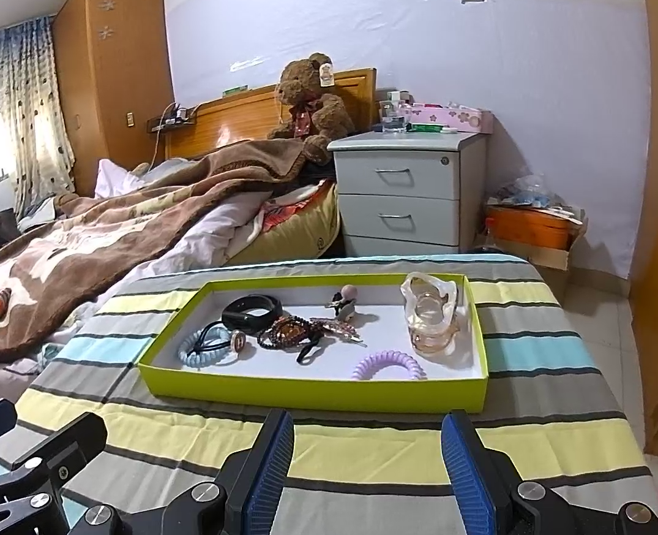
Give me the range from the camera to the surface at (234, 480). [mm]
Depth: 78 millimeters.
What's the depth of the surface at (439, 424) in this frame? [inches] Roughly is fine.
Approximately 9 inches.
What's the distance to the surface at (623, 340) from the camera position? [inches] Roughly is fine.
Depth: 36 inches.
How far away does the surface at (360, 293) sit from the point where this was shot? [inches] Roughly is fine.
The surface at (360, 293) sits about 15 inches away.
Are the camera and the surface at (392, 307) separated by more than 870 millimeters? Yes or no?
No
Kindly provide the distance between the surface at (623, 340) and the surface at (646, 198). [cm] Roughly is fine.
My estimate is 50 centimeters.
